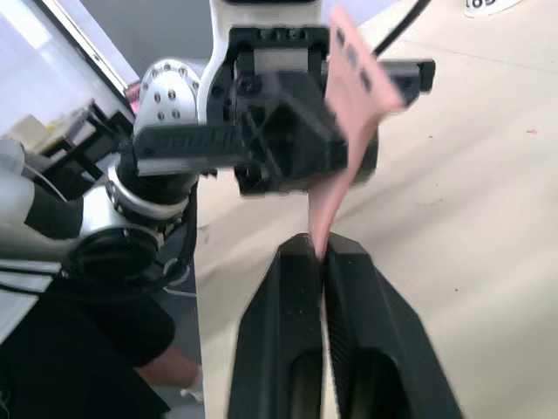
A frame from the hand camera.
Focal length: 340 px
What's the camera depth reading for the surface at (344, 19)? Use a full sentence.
From where the picture was taken, the surface at (344, 19) is about 7.5 centimeters away.
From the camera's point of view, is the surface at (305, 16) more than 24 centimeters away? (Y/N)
N.
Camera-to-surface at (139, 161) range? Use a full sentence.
From the lens, the surface at (139, 161) is about 13.1 centimeters away.
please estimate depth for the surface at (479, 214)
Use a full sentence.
The depth of the surface at (479, 214) is 24.7 centimeters.
